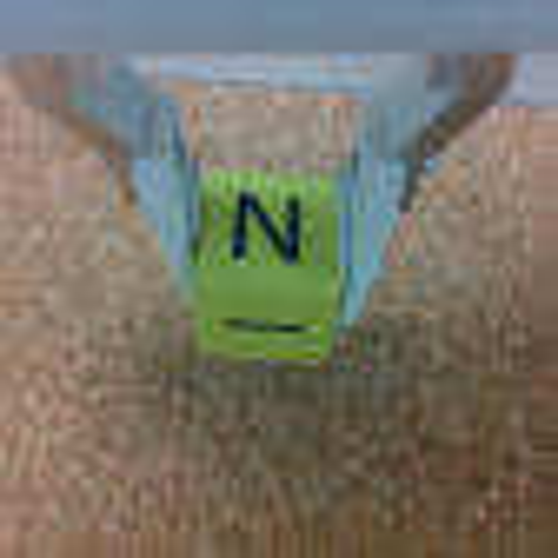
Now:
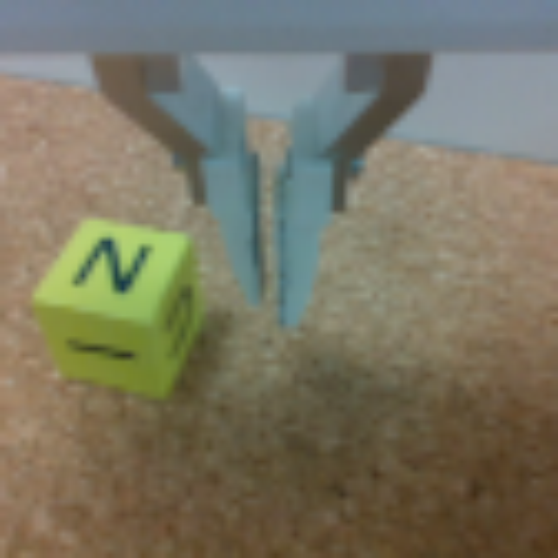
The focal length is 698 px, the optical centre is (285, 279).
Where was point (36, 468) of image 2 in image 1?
[186, 493]
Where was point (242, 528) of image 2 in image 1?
[398, 530]
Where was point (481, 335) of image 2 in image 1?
out of view
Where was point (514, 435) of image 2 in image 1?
out of view
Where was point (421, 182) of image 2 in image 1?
[486, 146]
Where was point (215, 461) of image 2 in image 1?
[356, 466]
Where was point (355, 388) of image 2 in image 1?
[471, 376]
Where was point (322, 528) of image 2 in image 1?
[473, 521]
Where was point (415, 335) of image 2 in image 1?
[516, 314]
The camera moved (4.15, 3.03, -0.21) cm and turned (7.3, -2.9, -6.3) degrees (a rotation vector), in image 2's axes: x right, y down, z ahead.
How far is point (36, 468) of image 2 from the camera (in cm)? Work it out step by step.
Same point in image 1: (186, 493)
Lens distortion: small
Without the rotation = (186, 493) rotated by (-7.3, 2.9, 6.3) degrees = (189, 582)
Disparity in x = 189 - 36 = 153 px
Pixels from centre = 189 - 285 = -96 px
Depth = (focal length * move right - pixels from centre * move ahead) / disparity = (698 * 4.15 - (-96) * (-0.21)) / 153 = (2896.7 - 20.16) / 153 = 2876.54 / 153 = 18.8 cm
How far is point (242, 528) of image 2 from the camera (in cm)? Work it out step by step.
Same point in image 1: (398, 530)
Lens distortion: small
Without the rotation = (398, 530) rotated by (-7.3, 2.9, 6.3) degrees = (407, 652)
Disparity in x = 407 - 242 = 165 px
Pixels from centre = 407 - 285 = 122 px
Depth = (focal length * move right - pixels from centre * move ahead) / disparity = (698 * 4.15 - 122 * (-0.21)) / 165 = (2896.7 - (-25.62)) / 165 = 2922.32 / 165 = 17.7 cm
